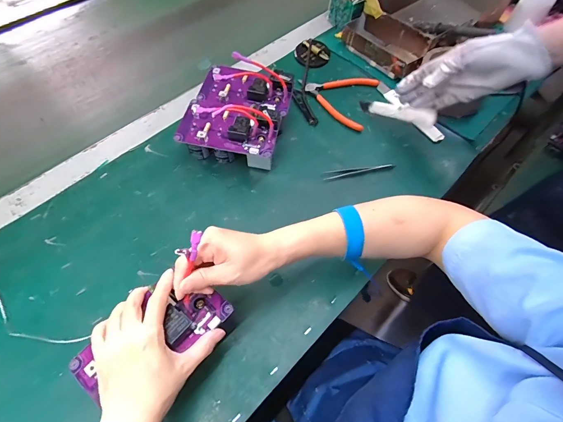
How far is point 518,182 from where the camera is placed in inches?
35.12

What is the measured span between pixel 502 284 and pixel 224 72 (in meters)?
0.460

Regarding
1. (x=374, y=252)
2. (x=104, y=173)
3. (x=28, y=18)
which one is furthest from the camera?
(x=28, y=18)

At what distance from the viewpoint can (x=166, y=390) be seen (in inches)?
10.90

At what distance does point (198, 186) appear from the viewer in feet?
1.569

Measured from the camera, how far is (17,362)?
35.6 centimetres

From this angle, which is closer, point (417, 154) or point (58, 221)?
point (58, 221)

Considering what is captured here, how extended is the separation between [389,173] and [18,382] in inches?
20.81

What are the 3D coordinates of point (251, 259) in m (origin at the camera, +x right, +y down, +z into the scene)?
(-0.027, 0.044, 0.297)

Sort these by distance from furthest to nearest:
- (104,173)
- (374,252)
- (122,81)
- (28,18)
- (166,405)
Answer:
(28,18) > (122,81) > (104,173) > (374,252) > (166,405)

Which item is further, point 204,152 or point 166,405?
point 204,152

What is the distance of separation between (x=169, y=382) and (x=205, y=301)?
0.265ft

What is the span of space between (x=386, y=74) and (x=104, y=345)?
59.1 cm

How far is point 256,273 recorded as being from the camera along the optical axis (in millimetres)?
301

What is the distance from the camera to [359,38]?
0.589 metres

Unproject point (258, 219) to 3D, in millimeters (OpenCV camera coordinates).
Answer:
(-33, 12, 455)

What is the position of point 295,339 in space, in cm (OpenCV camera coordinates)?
(1.6, 14.8, 37.3)

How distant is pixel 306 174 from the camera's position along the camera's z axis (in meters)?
0.489

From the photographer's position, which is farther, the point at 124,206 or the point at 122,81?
the point at 122,81

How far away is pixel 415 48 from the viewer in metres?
0.568

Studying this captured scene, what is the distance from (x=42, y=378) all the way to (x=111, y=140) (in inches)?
13.14

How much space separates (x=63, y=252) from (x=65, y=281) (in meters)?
0.039

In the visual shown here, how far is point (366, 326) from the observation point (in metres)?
1.216
